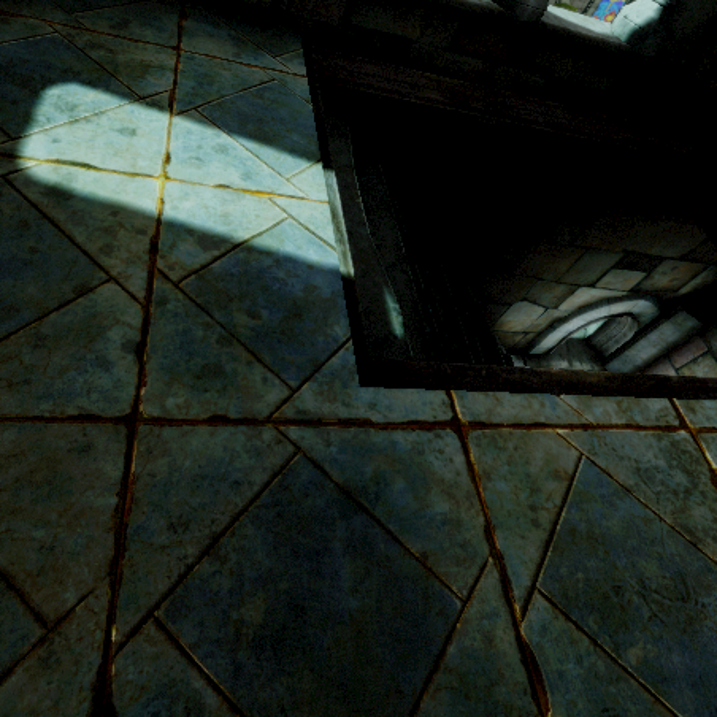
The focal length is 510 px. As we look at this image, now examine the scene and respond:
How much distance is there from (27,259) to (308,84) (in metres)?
1.67

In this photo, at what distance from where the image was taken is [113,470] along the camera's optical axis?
121 centimetres

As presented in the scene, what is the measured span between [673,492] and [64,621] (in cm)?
176

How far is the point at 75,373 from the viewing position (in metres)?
1.29

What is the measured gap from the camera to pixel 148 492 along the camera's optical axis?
1.21 metres

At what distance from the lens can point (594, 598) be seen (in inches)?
58.3

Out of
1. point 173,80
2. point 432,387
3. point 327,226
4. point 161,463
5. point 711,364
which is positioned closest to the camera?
point 161,463

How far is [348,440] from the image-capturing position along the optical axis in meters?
1.46

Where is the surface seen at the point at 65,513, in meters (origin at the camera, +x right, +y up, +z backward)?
(-0.65, -0.34, -1.13)

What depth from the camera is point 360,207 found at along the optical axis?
97.6 inches

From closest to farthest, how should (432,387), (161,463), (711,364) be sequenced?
(161,463) → (432,387) → (711,364)

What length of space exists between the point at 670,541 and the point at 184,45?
2755 mm

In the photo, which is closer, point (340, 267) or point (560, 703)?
point (560, 703)

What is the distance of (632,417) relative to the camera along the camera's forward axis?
190 cm

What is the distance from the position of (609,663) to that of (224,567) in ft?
3.23

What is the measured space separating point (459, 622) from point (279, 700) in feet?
1.49

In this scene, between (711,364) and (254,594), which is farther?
(711,364)

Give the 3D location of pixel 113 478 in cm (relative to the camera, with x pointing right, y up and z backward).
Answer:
(-58, -28, -120)

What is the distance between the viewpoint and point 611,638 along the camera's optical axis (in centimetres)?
144

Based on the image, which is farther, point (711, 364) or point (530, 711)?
point (711, 364)

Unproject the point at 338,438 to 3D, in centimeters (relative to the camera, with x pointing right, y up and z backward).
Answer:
(-6, -22, -146)

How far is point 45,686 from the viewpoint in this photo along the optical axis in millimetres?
985

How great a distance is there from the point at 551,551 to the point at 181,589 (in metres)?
0.98
